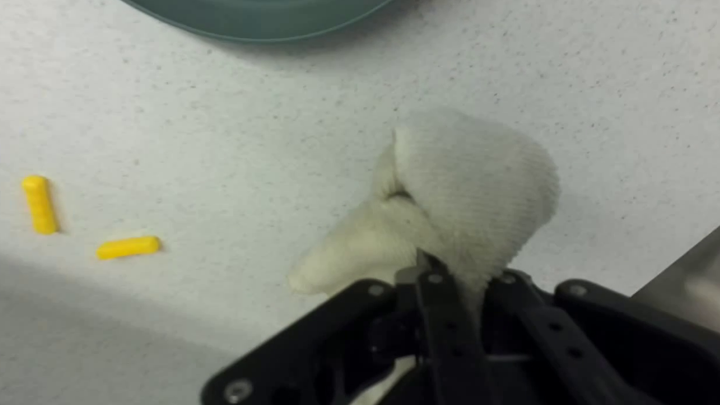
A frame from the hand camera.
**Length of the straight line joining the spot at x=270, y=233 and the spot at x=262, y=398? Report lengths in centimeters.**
28.6 cm

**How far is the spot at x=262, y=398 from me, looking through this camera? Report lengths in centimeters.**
8.3 cm

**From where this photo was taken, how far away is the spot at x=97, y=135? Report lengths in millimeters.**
318 mm

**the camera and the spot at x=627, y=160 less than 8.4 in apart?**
no

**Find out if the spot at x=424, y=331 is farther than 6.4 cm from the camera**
yes

